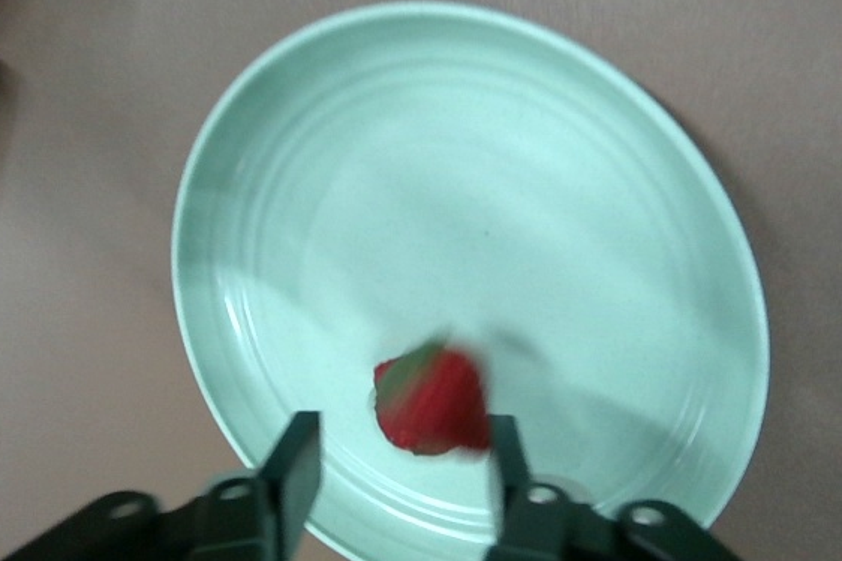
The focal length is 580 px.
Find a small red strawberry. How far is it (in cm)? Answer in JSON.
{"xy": [429, 390], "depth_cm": 18.3}
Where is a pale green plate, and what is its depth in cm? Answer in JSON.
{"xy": [423, 168], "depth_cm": 19.3}
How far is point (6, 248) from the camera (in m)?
0.300
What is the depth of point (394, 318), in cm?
21.3
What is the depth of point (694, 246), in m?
0.156
